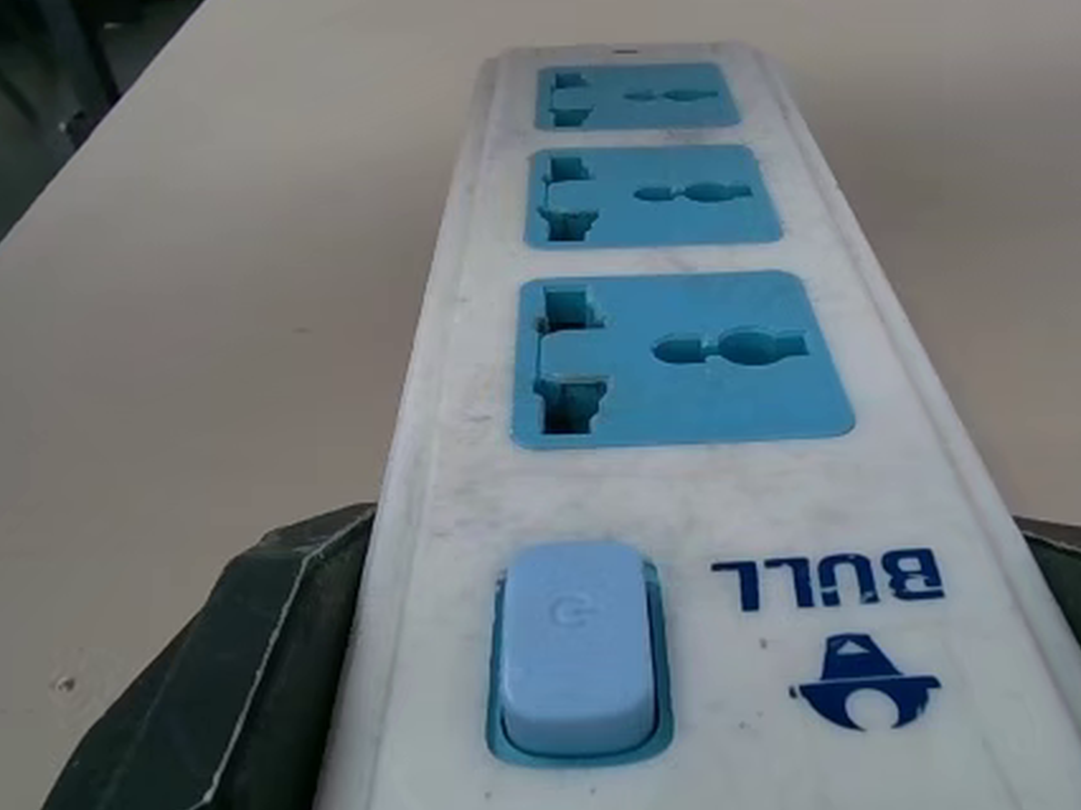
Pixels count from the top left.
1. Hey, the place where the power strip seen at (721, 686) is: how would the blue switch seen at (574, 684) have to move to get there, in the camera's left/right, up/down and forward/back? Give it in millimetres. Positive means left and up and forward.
-10, -1, 3
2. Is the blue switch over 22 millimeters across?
nope
